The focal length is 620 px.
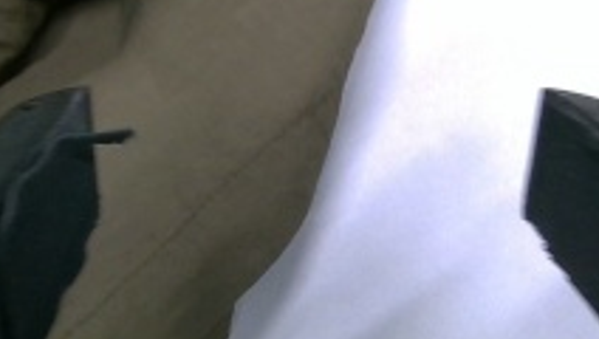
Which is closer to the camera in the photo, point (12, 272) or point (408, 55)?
point (12, 272)

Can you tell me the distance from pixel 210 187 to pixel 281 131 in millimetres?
20

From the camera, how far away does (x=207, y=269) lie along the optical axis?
123 mm

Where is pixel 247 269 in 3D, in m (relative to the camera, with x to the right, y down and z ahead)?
(-0.011, 0.020, 0.128)

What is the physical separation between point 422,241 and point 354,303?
0.79 inches

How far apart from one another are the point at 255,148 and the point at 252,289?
0.029 m

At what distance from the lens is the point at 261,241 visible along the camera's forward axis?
12.9cm

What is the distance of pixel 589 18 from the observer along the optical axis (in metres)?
0.153

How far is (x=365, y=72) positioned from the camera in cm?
15.3

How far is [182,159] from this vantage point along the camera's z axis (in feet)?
0.427

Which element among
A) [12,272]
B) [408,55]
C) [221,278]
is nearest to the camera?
[12,272]

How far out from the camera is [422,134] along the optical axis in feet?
0.480

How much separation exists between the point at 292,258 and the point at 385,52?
5.8 centimetres

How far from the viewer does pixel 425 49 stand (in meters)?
0.155

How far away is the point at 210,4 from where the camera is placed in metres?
0.155

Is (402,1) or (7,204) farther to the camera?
(402,1)

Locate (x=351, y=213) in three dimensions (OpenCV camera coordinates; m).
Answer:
(0.012, 0.010, 0.141)

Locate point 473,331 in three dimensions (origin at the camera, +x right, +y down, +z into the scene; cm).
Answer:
(3.5, 3.3, 12.9)

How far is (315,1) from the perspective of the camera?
15.1 cm

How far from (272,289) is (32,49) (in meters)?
0.098

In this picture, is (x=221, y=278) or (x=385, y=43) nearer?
(x=221, y=278)

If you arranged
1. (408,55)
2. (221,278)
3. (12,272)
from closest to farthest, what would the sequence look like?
(12,272) → (221,278) → (408,55)

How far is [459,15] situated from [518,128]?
0.111 ft
